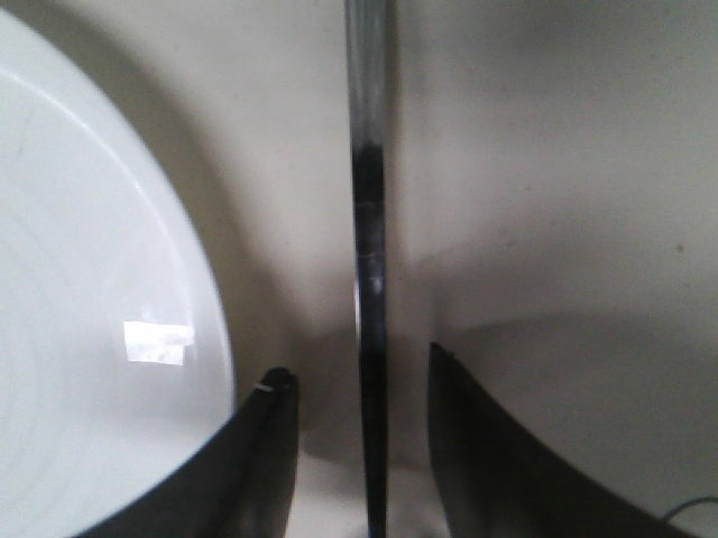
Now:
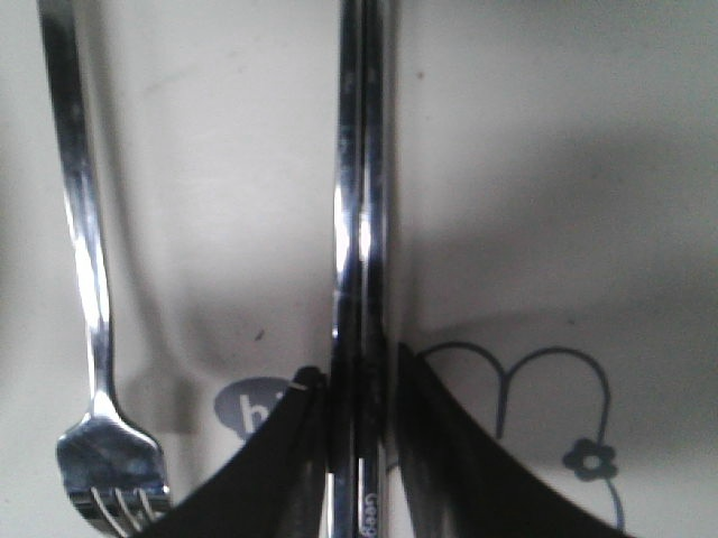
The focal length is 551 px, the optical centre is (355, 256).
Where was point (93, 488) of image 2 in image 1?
out of view
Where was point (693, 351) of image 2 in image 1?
out of view
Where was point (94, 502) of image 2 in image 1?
out of view
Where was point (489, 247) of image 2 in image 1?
out of view
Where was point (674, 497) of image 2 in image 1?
out of view
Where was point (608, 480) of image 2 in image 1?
out of view
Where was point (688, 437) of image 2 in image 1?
out of view
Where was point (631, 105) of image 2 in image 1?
out of view
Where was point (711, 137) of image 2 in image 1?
out of view
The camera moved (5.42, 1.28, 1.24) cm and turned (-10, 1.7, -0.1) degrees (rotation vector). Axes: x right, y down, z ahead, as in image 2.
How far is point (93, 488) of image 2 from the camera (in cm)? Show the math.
Match in image 1: out of view, so can't triangulate
Depth by eye ≈ 12.1 cm
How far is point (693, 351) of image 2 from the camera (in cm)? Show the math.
Match in image 1: out of view, so can't triangulate
Depth by eye ≈ 11.9 cm
